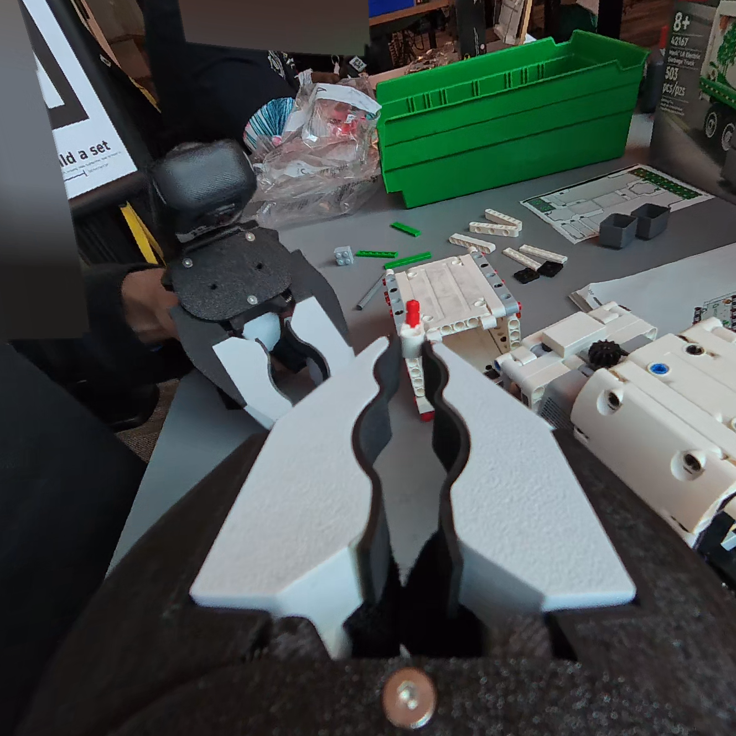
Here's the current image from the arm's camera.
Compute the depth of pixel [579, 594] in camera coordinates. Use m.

0.059 m

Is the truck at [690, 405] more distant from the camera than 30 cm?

no

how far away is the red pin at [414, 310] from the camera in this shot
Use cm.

14.9 cm

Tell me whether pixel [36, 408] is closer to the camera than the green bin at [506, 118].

yes

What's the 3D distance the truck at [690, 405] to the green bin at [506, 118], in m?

0.446 m

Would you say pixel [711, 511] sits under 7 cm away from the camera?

no

